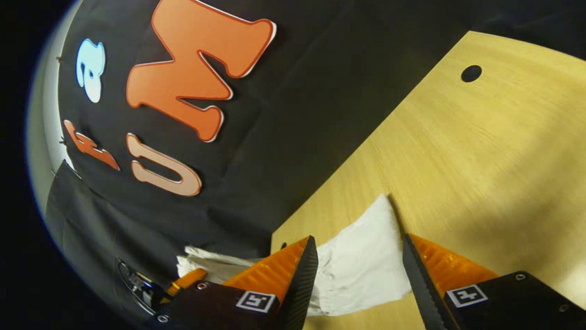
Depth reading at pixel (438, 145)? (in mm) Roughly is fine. 340 mm
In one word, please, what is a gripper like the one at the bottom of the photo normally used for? Grasping
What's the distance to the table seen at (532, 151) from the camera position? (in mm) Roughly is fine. 163 mm
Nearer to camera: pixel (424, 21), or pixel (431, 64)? Pixel (424, 21)
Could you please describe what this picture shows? A wide-angle view past two black and orange gripper fingers shows a white, cloth-like item on a light wooden surface, beside a black backdrop with colourful letter shapes on it.
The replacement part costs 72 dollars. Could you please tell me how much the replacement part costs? The replacement part costs 72 dollars.
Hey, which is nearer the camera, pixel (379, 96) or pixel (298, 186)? Pixel (379, 96)
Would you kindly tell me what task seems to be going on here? The gripper seems to be handling or reaching for a white, cloth-like item.
